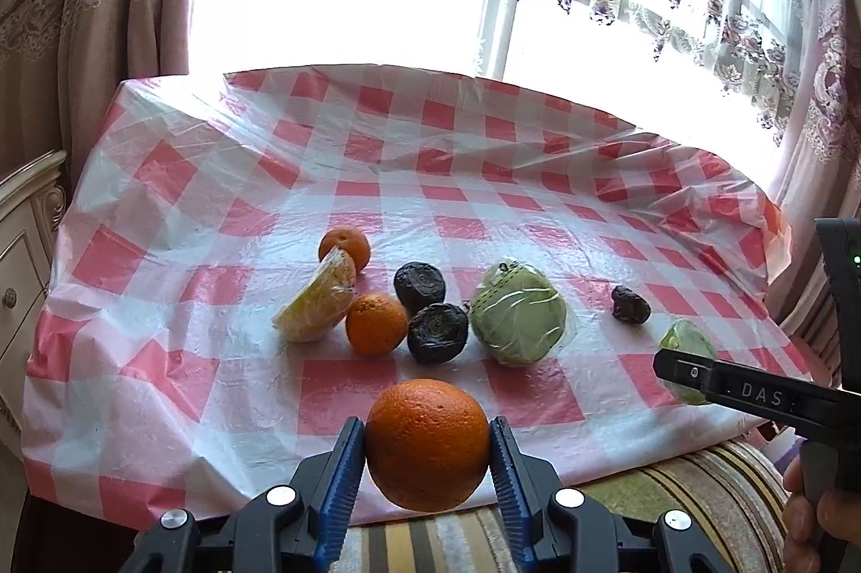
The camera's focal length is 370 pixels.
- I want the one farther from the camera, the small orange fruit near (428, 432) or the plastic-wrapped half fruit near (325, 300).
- The plastic-wrapped half fruit
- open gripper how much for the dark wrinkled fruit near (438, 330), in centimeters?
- Roughly 3.7 centimeters
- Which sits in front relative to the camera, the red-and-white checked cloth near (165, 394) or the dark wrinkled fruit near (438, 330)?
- The red-and-white checked cloth
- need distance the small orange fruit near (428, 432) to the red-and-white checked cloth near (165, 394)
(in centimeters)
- Roughly 15.1 centimeters
